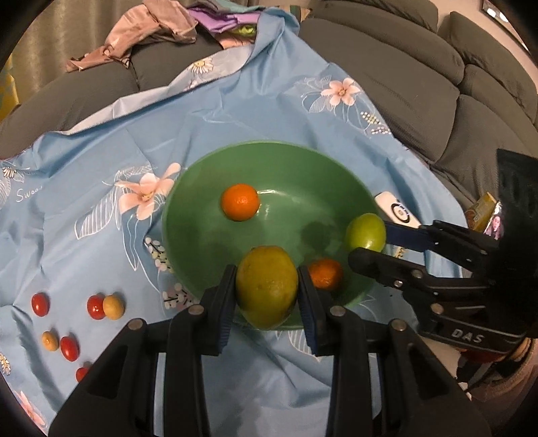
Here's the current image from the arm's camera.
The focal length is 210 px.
open gripper how much for the yellow-green fruit seen at (266,279)?
A) 12.5 centimetres B) 6.2 centimetres C) 3.0 centimetres D) 25.4 centimetres
C) 3.0 centimetres
Could you figure out which of the blue flowered cloth and the yellow-green fruit seen at (266,279) is farther away?
A) the blue flowered cloth B) the yellow-green fruit
A) the blue flowered cloth
Depth estimate for the green bowl, please.
A) 26.9 centimetres B) 12.3 centimetres
A) 26.9 centimetres
